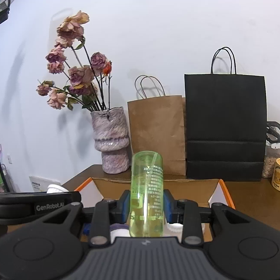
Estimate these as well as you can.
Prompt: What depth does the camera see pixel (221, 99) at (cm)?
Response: 41.4 centimetres.

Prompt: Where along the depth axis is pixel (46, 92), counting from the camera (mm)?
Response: 585 millimetres.

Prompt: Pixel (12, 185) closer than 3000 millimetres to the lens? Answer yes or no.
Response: Yes.

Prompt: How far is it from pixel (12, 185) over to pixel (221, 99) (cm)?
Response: 198.5 centimetres.

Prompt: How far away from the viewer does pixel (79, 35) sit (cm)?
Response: 34.0 centimetres.

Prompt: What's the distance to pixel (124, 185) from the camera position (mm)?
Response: 395 millimetres.

